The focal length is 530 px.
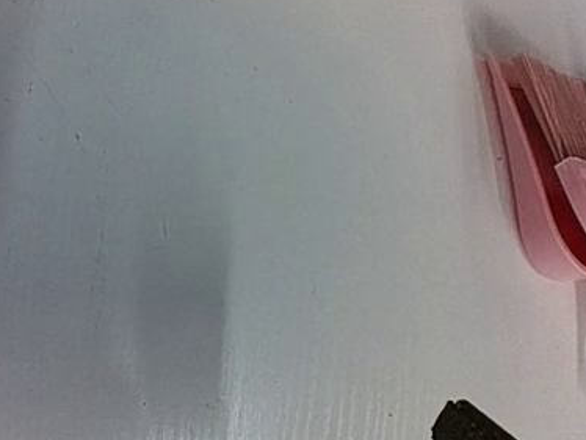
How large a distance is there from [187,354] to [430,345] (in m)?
0.11

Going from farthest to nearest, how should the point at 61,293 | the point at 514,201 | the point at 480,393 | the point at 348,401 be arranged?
the point at 514,201, the point at 480,393, the point at 348,401, the point at 61,293

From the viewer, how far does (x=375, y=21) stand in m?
0.24

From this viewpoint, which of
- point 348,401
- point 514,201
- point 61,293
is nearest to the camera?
point 61,293

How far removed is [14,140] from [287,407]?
0.474ft

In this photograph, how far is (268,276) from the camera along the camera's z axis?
0.669 feet

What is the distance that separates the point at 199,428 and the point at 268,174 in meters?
0.10

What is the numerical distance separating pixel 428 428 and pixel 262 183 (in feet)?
0.43

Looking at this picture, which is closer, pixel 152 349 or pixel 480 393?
pixel 152 349

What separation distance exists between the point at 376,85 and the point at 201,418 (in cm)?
16.0

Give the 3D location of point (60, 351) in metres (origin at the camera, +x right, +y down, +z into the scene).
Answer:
(-0.079, 0.048, 0.170)

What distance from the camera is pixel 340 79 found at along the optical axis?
0.753ft

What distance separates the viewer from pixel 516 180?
259mm

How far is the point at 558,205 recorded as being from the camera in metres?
0.24

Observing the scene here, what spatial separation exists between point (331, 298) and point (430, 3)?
161 millimetres

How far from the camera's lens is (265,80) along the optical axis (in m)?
0.21

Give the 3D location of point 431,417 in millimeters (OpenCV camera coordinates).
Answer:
(64, 89, 226)

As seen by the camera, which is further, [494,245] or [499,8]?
[499,8]

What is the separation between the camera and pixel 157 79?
197mm

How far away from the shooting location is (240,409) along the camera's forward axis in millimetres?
193

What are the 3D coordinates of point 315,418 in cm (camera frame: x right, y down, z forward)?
(1.1, 7.9, 20.4)

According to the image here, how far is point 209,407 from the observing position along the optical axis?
0.619 ft

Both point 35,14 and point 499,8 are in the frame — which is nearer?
point 35,14
